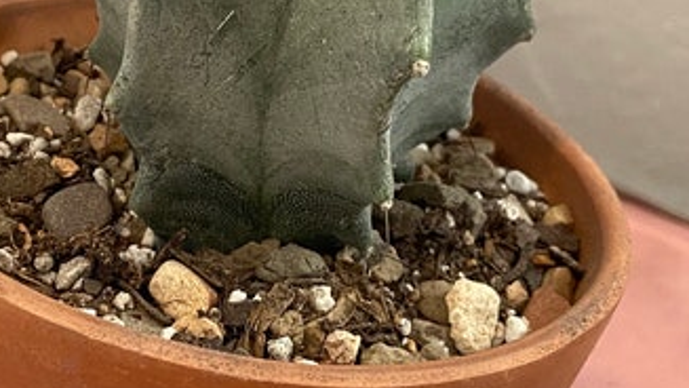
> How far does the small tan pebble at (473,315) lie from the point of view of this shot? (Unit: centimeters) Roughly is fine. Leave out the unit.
29
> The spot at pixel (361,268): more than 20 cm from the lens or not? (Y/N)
Y
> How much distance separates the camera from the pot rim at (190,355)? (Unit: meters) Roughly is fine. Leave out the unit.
0.25
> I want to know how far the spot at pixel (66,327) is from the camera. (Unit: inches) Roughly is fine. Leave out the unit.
10
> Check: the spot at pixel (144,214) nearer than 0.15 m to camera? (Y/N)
N
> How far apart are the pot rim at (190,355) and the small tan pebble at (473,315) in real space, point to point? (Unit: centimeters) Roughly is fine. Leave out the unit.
6
